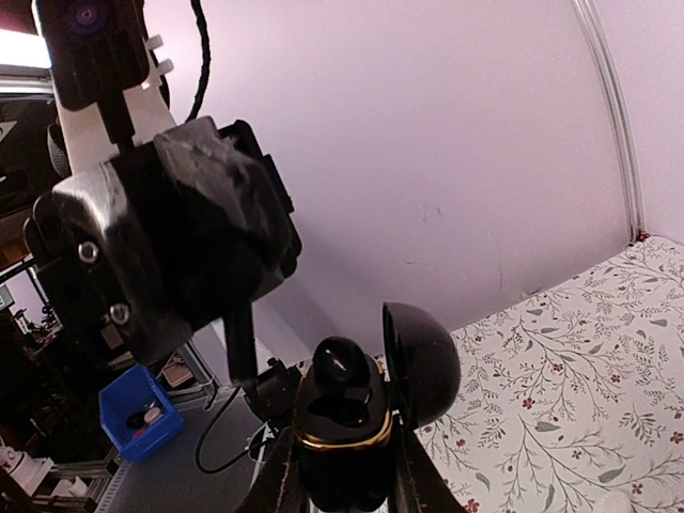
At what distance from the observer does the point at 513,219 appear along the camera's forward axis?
25.50 inches

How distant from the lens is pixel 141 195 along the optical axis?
110 millimetres

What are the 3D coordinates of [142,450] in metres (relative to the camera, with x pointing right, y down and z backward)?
(-0.400, 0.391, -0.580)

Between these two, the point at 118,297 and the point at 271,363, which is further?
the point at 271,363

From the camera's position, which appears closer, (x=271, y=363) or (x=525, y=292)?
(x=271, y=363)

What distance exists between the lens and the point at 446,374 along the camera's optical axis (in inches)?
3.17

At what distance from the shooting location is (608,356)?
1.333ft

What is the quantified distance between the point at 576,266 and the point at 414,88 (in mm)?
504

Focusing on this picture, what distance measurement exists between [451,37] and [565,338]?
0.53 meters

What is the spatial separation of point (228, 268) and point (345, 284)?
637 millimetres

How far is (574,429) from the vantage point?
1.123ft

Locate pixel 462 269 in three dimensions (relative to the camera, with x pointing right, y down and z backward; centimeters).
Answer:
(23.1, 3.0, -68.2)

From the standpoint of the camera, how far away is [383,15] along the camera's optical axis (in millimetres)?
530

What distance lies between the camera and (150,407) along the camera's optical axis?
2.422 feet

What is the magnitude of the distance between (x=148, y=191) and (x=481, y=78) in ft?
2.04

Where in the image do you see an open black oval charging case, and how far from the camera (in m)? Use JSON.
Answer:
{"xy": [342, 428], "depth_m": 0.076}

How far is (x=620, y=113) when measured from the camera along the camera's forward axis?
1.805ft
